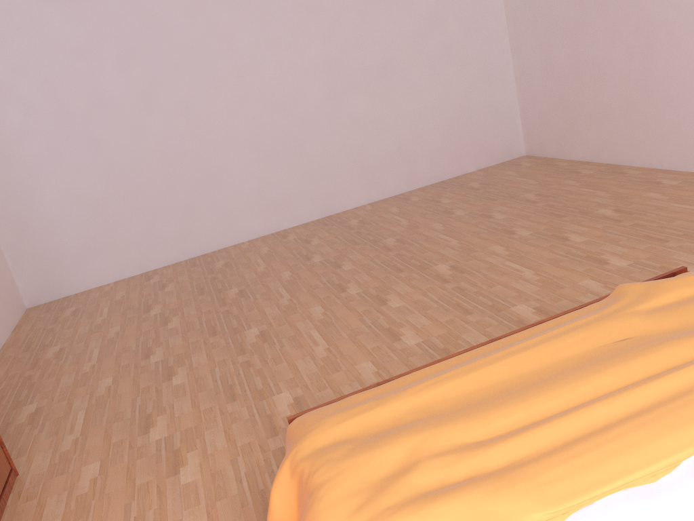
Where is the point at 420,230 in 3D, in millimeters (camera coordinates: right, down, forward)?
(520, -208, 4248)

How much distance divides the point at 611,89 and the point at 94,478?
168 inches

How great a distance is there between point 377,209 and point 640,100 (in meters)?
2.15

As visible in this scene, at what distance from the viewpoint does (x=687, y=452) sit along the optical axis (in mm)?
1186

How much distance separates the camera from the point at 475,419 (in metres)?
1.42

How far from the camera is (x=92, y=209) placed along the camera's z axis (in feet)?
15.6

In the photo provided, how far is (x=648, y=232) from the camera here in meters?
3.22

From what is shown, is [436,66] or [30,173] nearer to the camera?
[30,173]

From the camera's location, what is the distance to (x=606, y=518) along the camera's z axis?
1.09 m

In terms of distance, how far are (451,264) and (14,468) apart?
2341 mm

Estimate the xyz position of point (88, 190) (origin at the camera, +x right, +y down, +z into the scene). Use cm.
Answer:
(-203, -55, 472)

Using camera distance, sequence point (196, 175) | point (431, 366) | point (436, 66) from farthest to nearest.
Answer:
point (436, 66) → point (196, 175) → point (431, 366)

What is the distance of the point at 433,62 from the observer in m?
5.36

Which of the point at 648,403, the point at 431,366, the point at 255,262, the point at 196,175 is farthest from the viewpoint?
the point at 196,175

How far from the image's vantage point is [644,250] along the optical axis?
3.00 metres

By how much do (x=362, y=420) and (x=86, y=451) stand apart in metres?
1.42

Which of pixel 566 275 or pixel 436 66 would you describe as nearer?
pixel 566 275

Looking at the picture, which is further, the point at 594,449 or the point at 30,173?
the point at 30,173

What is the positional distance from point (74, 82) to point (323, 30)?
200 cm

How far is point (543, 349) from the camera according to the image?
1.67 meters

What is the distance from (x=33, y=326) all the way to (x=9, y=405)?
135 centimetres

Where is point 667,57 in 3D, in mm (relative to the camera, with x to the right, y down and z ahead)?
(2113, -1339, 3965)

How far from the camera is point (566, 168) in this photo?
4.97 m
